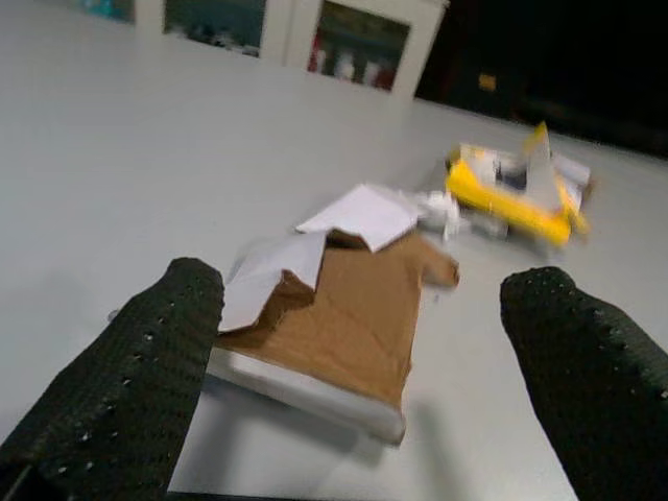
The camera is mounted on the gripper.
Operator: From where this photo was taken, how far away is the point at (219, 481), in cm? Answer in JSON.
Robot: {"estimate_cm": 13.0}
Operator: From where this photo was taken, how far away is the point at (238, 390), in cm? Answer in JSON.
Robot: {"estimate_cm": 15.7}
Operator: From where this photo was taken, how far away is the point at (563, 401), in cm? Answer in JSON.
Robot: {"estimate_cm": 7.9}
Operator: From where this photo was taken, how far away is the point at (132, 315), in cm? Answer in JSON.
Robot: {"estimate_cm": 7.1}
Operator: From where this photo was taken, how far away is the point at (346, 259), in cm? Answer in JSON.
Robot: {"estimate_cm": 20.9}
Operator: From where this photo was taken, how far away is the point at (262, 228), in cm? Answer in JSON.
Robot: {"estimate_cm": 25.6}
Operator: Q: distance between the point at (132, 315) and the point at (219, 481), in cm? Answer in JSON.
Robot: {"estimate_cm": 8.5}
